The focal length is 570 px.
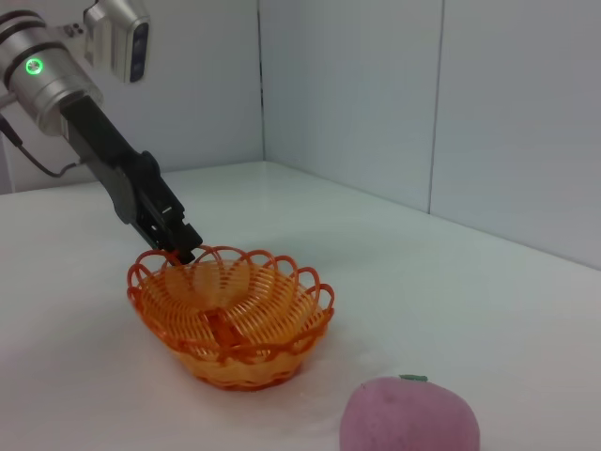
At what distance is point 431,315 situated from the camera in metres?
0.428

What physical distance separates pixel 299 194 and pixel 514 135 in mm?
301

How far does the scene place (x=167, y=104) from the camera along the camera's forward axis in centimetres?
88.8

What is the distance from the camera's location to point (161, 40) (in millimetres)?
858

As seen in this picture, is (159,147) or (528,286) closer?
(528,286)

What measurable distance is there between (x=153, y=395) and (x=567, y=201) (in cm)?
39.6

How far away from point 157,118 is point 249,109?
159 mm

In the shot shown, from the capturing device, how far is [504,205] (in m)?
0.583

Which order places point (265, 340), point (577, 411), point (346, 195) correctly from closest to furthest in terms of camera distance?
point (577, 411) < point (265, 340) < point (346, 195)

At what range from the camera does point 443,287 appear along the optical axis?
47.5 centimetres

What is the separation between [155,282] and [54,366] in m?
0.086

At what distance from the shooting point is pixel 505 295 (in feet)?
1.515

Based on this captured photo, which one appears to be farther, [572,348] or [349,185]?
[349,185]

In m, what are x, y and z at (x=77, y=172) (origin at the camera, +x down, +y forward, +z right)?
(-0.081, 0.843, -0.337)

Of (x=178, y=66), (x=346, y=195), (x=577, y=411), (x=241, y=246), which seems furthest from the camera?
(x=178, y=66)

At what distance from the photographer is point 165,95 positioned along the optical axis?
0.882 metres

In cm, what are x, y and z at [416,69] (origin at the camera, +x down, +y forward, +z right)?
(-18.2, 65.6, 12.6)

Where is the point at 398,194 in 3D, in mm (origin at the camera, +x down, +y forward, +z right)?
(-41, 718, 116)

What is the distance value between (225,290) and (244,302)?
2.1cm

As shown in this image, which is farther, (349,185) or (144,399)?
(349,185)

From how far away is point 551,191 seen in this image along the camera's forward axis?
0.534 metres

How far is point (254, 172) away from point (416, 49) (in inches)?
13.67

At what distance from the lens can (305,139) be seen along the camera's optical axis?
879 mm
